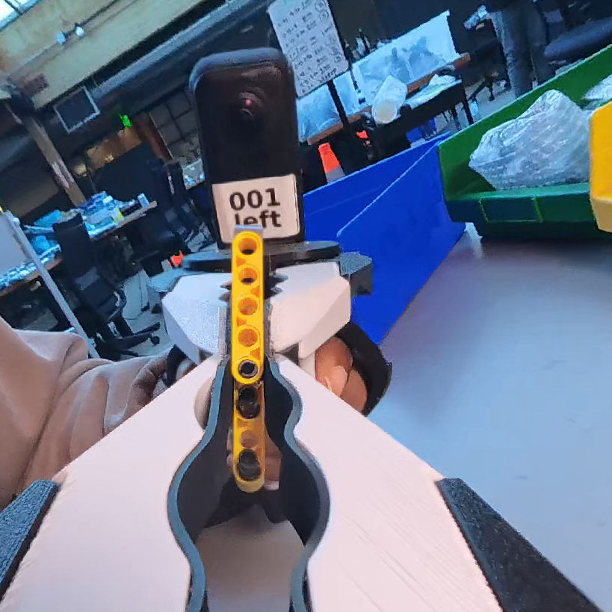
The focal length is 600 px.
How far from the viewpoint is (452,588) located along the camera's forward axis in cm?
7.3

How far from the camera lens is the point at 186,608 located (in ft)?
0.220

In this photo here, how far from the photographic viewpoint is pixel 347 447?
100mm

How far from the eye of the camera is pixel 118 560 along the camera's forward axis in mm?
74

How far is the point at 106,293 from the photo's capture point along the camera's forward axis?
12.938 ft

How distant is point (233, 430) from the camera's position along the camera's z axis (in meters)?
0.133

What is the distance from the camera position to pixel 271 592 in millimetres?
280

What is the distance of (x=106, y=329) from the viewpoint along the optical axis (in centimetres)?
384.5

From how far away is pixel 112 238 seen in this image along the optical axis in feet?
15.722
